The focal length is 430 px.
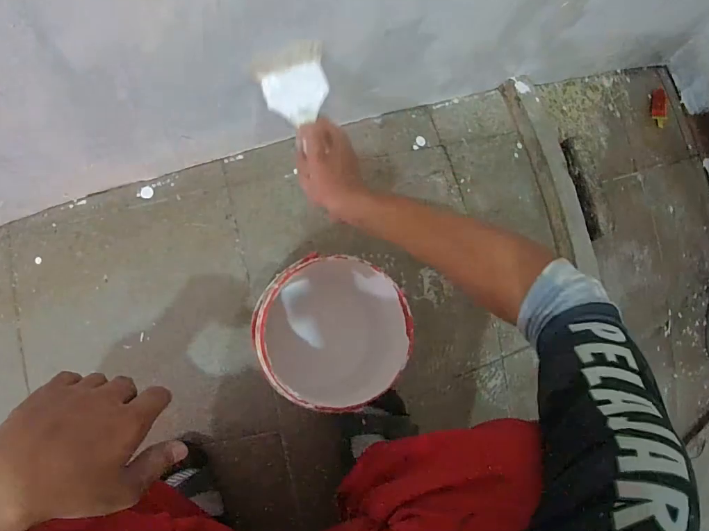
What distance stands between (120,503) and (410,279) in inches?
22.18

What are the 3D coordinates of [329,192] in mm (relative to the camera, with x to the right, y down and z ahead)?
(-25, -74, 433)

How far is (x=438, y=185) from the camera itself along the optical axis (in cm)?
74.2

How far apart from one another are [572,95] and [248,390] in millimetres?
996

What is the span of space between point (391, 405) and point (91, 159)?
1.862 feet

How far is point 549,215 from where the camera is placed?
2.588 feet

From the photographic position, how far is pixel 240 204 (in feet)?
2.144

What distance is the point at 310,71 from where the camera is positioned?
0.460 metres

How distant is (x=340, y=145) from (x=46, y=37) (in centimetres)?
31.3

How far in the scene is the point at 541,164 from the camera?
0.777 meters

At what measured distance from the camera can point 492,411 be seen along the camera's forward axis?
2.320 feet

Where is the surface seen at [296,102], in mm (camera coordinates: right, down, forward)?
(-61, -186, 461)

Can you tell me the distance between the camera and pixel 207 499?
1.780 feet

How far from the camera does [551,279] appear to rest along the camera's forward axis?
33.5 centimetres

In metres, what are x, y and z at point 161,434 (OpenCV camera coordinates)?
(-0.275, 0.266, 0.565)

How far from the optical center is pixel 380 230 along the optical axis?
427 millimetres
